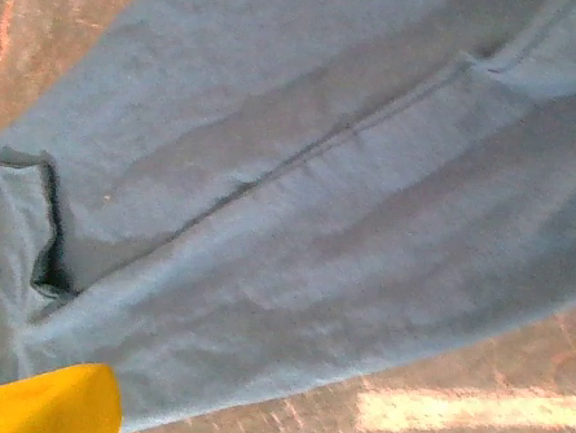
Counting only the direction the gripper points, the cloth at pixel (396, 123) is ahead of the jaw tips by 12 cm.
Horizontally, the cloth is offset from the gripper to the right.
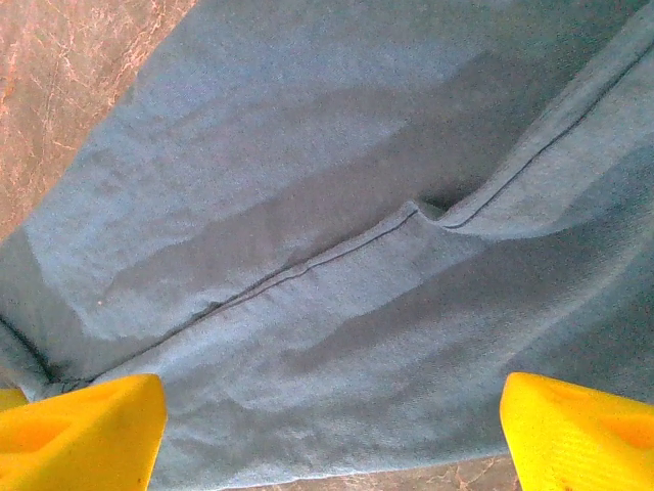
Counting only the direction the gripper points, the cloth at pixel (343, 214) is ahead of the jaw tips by 8 cm.
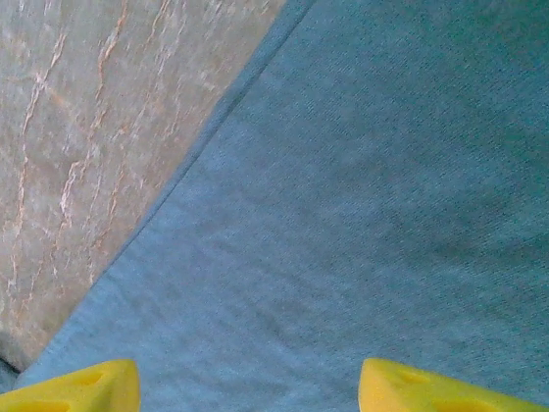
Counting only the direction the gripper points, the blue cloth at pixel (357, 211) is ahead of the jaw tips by 3 cm.
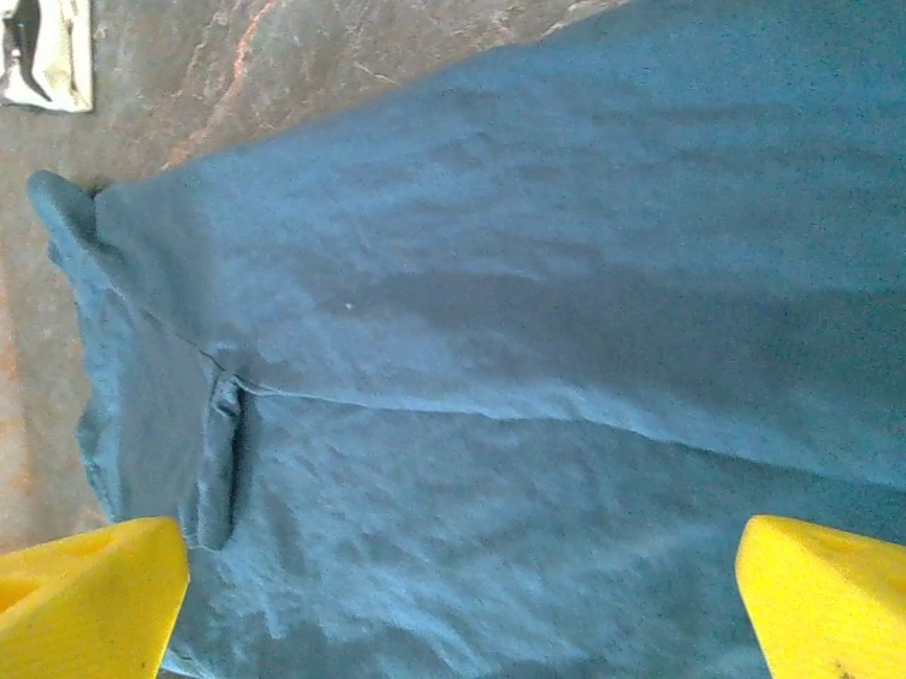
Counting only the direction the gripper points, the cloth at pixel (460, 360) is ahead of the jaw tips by 11 cm.
